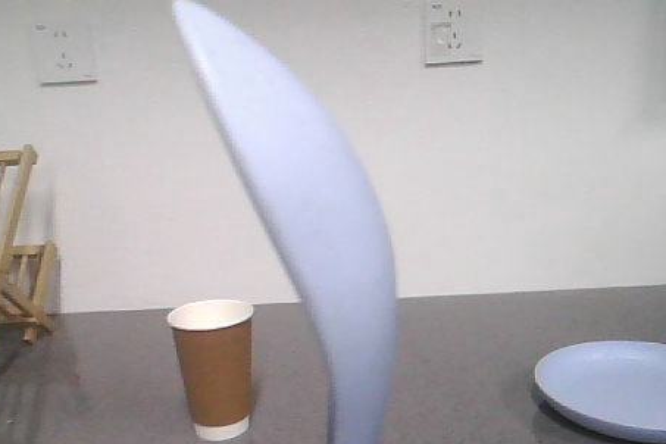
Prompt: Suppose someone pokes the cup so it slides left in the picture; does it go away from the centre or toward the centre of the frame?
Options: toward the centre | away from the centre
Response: away from the centre

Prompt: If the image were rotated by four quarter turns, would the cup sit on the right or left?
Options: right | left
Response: left

